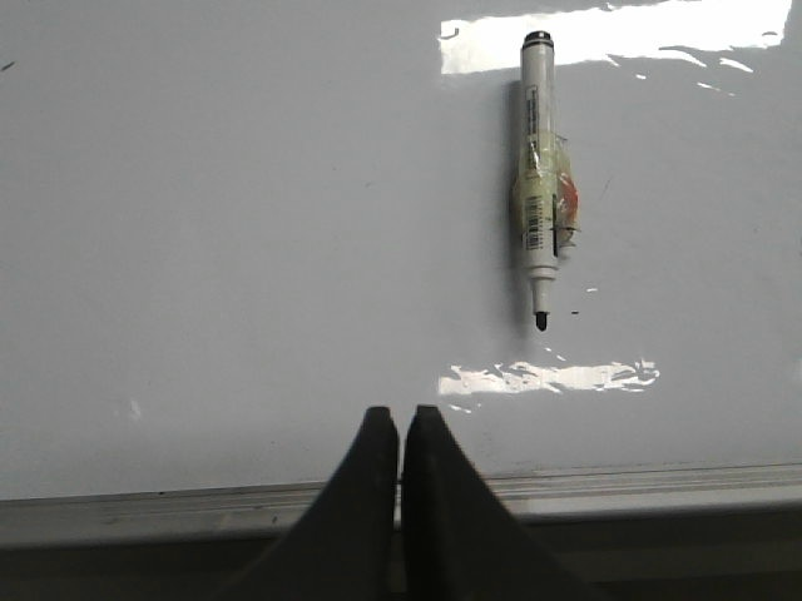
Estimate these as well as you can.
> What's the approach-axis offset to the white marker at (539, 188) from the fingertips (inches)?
6.4
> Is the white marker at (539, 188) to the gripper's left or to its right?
right
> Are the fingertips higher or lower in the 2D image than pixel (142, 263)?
lower
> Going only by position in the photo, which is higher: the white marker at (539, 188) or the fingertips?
the white marker at (539, 188)
